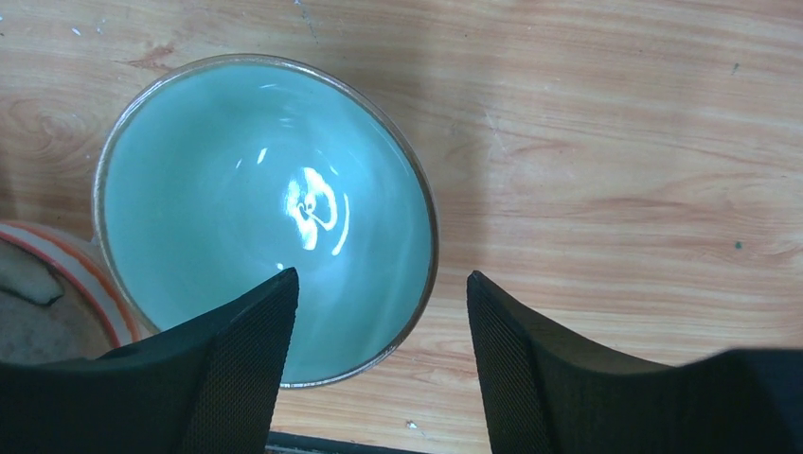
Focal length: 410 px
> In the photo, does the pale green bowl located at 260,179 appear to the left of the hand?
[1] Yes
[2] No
[1]
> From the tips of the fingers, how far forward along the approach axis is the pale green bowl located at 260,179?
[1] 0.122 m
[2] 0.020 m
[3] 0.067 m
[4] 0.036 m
[4]
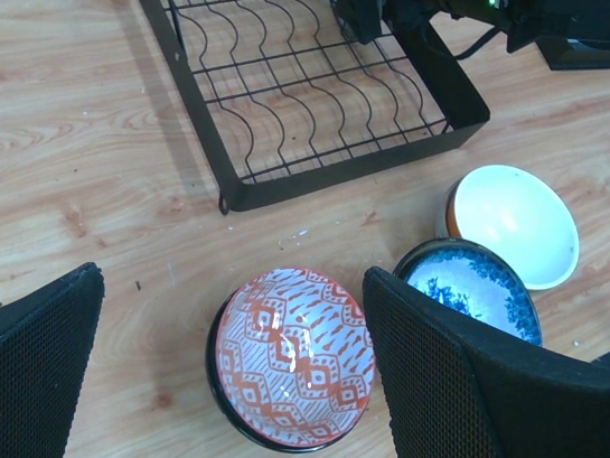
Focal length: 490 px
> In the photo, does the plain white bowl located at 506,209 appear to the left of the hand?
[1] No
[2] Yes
[1]
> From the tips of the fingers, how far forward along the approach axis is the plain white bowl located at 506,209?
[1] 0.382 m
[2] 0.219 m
[2]
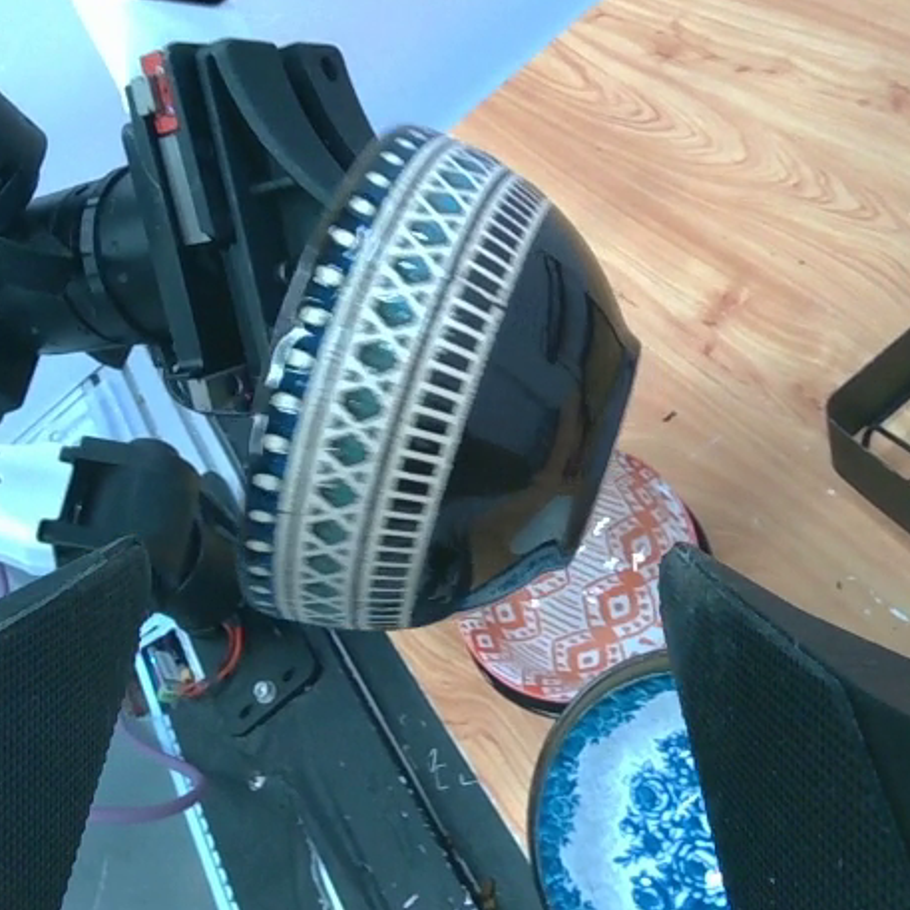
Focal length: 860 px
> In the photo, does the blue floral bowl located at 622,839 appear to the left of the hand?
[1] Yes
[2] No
[2]
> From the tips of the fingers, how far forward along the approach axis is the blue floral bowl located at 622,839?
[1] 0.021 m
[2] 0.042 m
[1]
